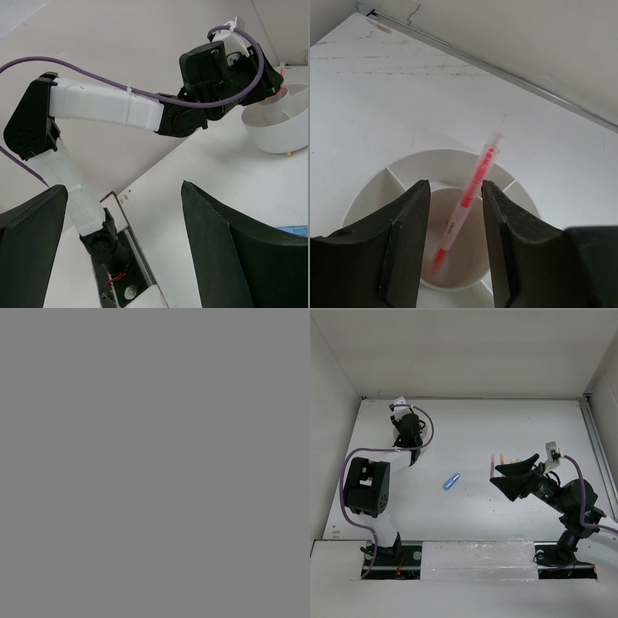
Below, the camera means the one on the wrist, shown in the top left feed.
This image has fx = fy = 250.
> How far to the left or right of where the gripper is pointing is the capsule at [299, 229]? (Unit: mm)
right by 272 mm
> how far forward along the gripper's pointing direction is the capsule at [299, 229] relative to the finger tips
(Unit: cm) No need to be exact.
about 8 cm
